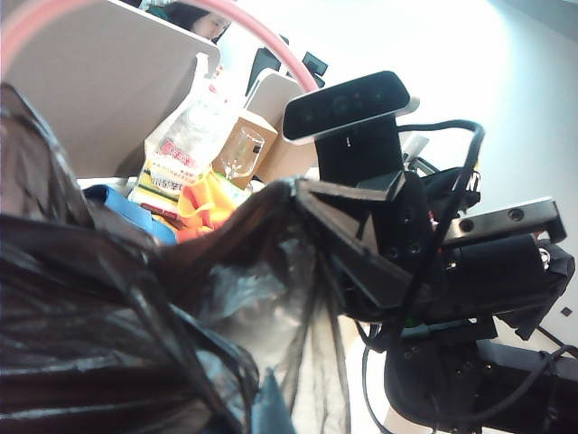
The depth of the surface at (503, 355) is 27.4 centimeters.
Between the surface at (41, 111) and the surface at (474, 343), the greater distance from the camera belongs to the surface at (41, 111).
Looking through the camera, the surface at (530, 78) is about 432.0 centimeters away.
